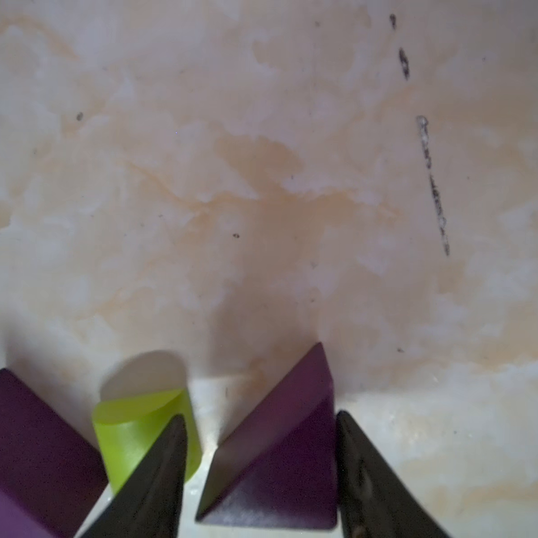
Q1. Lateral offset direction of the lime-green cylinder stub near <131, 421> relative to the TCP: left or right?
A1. Hmm, left.

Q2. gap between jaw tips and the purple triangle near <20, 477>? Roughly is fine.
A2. It's 7 cm.

